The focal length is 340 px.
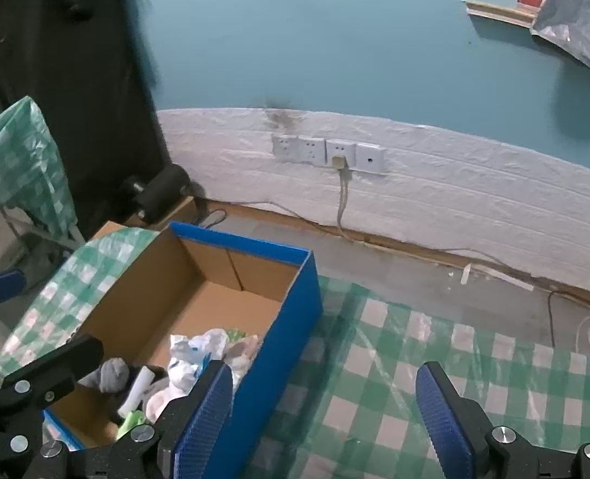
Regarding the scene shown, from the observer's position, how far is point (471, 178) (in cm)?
75.8

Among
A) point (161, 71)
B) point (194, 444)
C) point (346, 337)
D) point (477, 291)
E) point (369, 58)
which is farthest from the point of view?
point (161, 71)

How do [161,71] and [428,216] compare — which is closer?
[428,216]

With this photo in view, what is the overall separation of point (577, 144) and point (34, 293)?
6.257 feet

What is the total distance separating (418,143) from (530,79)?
32.8 centimetres

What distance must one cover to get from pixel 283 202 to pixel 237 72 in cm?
45.8

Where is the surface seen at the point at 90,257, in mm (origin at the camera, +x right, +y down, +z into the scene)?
(-411, 24, 589)

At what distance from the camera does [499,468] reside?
0.055 metres

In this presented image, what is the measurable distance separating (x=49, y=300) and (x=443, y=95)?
931mm

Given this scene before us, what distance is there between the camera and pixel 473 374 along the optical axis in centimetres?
33.6

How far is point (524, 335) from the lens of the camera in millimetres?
730

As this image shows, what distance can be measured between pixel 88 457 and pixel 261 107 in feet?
3.173

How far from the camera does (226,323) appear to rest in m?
0.446

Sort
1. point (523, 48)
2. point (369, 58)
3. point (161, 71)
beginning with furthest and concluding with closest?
point (161, 71), point (369, 58), point (523, 48)

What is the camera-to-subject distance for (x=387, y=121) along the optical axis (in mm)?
779

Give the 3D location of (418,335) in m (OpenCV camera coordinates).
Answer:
(0.150, 0.115, 0.380)

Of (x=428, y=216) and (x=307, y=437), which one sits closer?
(x=307, y=437)

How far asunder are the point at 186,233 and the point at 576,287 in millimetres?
1044

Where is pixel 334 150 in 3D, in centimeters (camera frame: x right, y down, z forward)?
(10.6, -24.7, 90.9)

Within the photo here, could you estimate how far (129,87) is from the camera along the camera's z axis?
98.1cm

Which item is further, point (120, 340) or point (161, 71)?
point (161, 71)

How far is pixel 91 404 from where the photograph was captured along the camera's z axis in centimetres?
34.2

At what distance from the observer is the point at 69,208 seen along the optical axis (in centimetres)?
74.9
